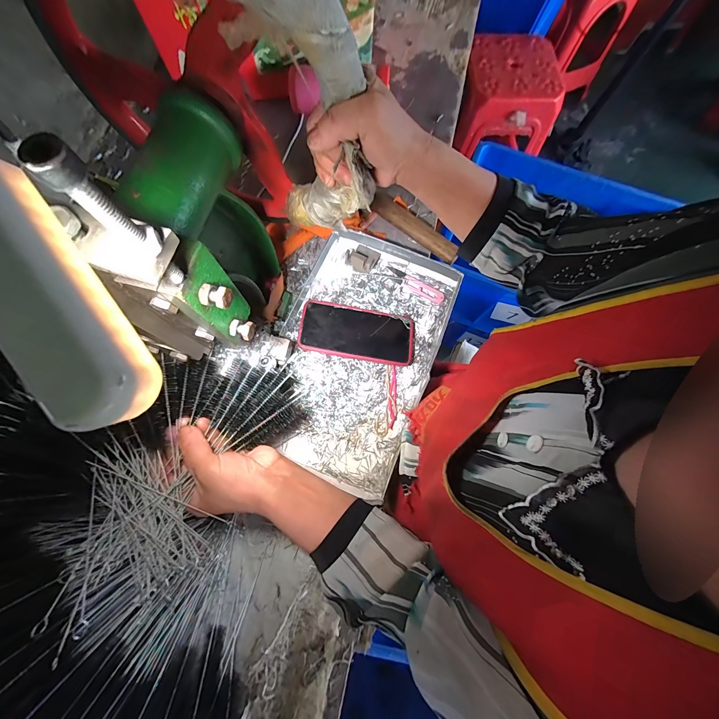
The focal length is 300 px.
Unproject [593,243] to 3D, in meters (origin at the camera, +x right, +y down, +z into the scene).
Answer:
(0.207, -0.102, 0.268)

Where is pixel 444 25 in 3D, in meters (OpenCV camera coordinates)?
(0.183, -0.718, 0.651)

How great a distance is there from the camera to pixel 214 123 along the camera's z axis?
23.5cm

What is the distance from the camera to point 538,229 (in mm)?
315

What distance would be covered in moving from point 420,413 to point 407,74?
0.679m

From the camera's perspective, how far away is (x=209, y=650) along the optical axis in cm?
33.1

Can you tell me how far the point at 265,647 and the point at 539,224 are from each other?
0.554 m

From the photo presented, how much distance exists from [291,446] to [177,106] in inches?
13.94

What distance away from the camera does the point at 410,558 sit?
0.942 feet

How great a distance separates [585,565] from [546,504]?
32 millimetres

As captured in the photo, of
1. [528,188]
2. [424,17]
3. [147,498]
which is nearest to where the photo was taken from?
[147,498]

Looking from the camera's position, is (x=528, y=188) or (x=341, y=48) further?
(x=528, y=188)

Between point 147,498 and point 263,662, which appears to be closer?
point 147,498

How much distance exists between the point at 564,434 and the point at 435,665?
20.6 centimetres

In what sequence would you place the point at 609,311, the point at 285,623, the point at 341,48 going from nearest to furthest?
the point at 341,48, the point at 609,311, the point at 285,623

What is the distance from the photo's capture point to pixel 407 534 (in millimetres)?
307

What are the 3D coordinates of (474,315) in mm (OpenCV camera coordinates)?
(347, -132, 912)

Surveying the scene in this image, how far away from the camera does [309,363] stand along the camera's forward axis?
0.416 m

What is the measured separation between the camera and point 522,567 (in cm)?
19.0

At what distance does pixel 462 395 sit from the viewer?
1.055 feet

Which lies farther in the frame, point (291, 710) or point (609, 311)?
point (291, 710)

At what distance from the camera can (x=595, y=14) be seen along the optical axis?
3.781ft

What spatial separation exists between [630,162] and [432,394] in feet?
6.234
